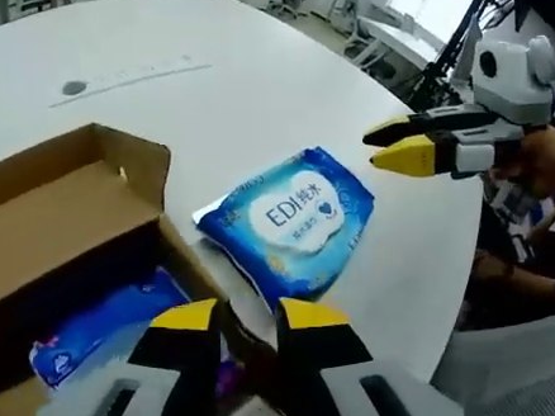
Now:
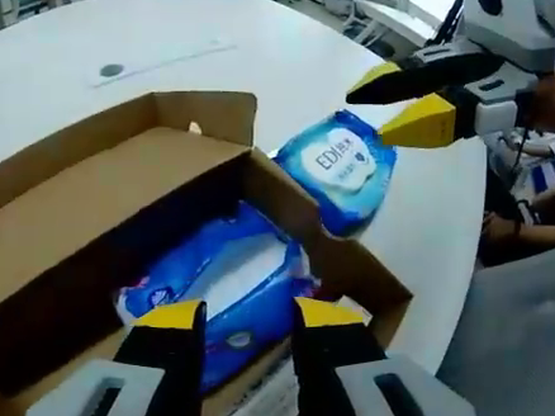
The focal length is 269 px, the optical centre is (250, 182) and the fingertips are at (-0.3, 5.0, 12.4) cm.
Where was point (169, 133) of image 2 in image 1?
[102, 175]
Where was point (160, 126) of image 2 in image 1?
[101, 160]
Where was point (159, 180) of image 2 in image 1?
[78, 235]
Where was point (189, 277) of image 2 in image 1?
[83, 351]
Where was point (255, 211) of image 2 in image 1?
[171, 281]
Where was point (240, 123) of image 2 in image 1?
[154, 182]
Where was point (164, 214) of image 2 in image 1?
[80, 273]
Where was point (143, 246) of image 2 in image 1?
[60, 302]
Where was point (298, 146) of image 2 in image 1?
[247, 196]
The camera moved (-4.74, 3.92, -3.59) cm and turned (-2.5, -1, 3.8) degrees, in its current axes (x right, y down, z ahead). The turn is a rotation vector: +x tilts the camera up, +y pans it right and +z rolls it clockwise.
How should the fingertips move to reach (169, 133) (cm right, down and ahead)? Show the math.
Same point in image 1: (102, 175)
Lens distortion: too large to triangulate
Depth ≈ 24.8 cm
Right of the camera ≈ -7.8 cm
Down from the camera ≈ -4.7 cm
Offset = (right, down, depth) - fingertips = (-7.8, -4.7, 24.8) - (-0.3, 5.0, 12.4) = (-7.5, -9.7, 12.4) cm
Between the fingers? no
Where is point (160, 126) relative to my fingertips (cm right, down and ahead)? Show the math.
Same point in image 1: (101, 160)
Lens distortion: too large to triangulate
Depth ≈ 27.8 cm
Right of the camera ≈ -9.9 cm
Down from the camera ≈ -6.2 cm
Offset = (right, down, depth) - fingertips = (-9.9, -6.2, 27.8) - (-0.3, 5.0, 12.4) = (-9.6, -11.2, 15.4) cm
Between the fingers? no
